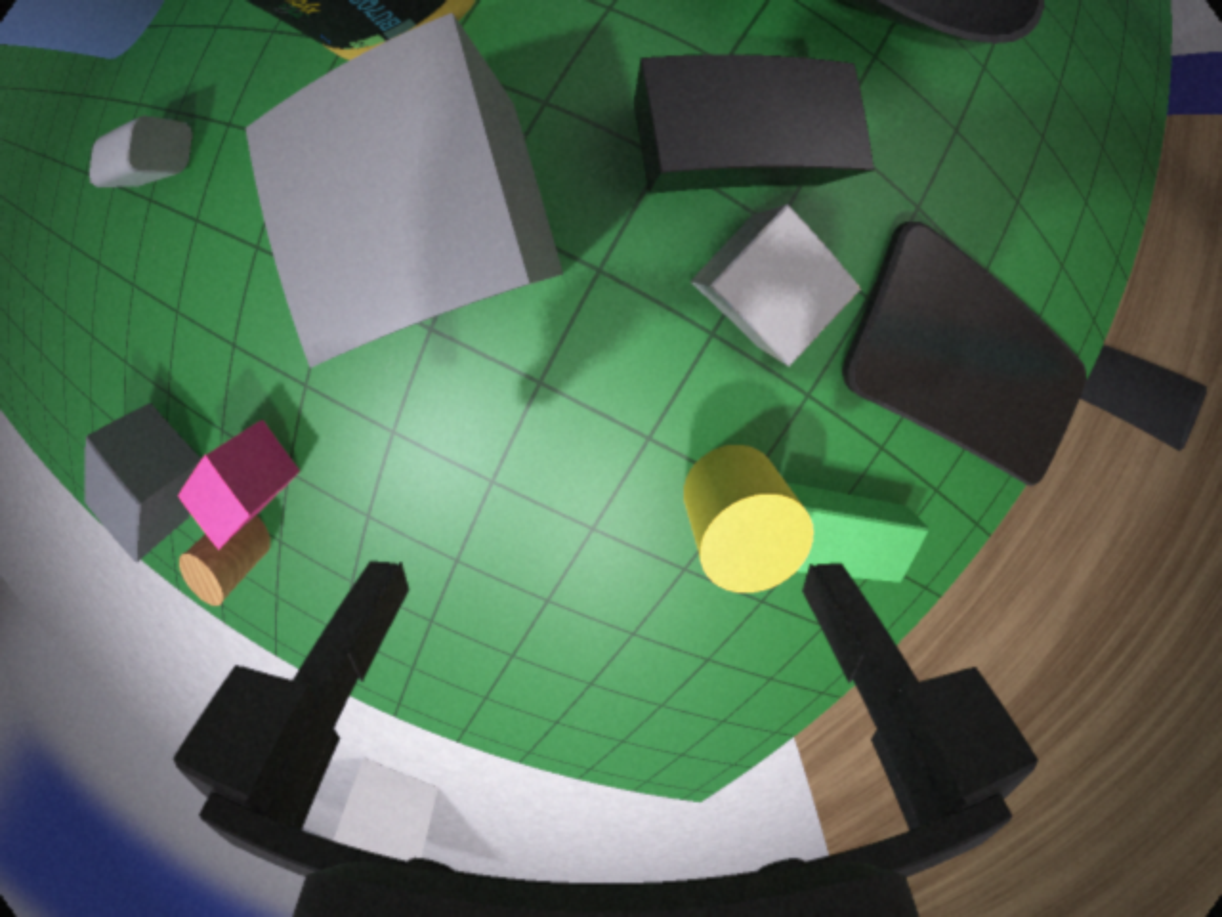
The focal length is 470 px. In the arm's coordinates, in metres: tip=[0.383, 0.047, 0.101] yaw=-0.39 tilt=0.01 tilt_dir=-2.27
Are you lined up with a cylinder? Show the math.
Cylinder: pixel (745, 520)
Spot straight below the gripper: (606, 466)
Offset right in the image ≈ 0.042 m
Offset up in the image ≈ 0.001 m
Image right, in the arm's axes = (cos(yaw), sin(yaw)) = (cos(-0.39), sin(-0.39)) = (0.925, -0.380)
Image up, in the arm's axes = (-sin(yaw), cos(yaw)) = (0.380, 0.925)
Move = offset right · image right + offset up · image up = 0.042 · (0.925, -0.380) + 0.001 · (0.380, 0.925) = (0.039, -0.015) m
Goal = tip + move = (0.383, 0.047) + (0.039, -0.015) = (0.422, 0.032) m
Length of the move = √(0.039² + (-0.015)²) = 0.042 m
Lined up (within 0.02 m)? 0.042 ≥ 0.02, so no
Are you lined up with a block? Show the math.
Block: pixel (778, 283)
Spot straight below the gripper: (606, 466)
Offset right in the image ≈ 0.045 m
Offset up in the image ≈ 0.069 m
Image right, in the arm's axes = (cos(yaw), sin(yaw)) = (cos(-0.39), sin(-0.39)) = (0.925, -0.380)
Image up, in the arm's axes = (-sin(yaw), cos(yaw)) = (0.380, 0.925)
Move = offset right · image right + offset up · image up = 0.045 · (0.925, -0.380) + 0.069 · (0.380, 0.925) = (0.068, 0.047) m
Goal = tip + move = (0.383, 0.047) + (0.068, 0.047) = (0.451, 0.094) m
Length of the move = √(0.068² + 0.047²) = 0.083 m
Lined up (within 0.02 m)? 0.083 ≥ 0.02, so no
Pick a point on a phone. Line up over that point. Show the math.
Phone: pixel (963, 356)
Spot straight below the gripper: (606, 466)
Offset right in the image ≈ 0.139 m
Offset up in the image ≈ 0.052 m
Image right, in the arm's axes = (cos(yaw), sin(yaw)) = (cos(-0.39), sin(-0.39)) = (0.925, -0.380)
Image up, in the arm's axes = (-sin(yaw), cos(yaw)) = (0.380, 0.925)
Move = offset right · image right + offset up · image up = 0.139 · (0.925, -0.380) + 0.052 · (0.380, 0.925) = (0.148, -0.005) m
Goal = tip + move = (0.383, 0.047) + (0.148, -0.005) = (0.531, 0.042) m
Length of the move = √(0.148² + (-0.005)²) = 0.148 m
Lined up to begin with (within 0.02 m)? 0.148 ≥ 0.02, so no
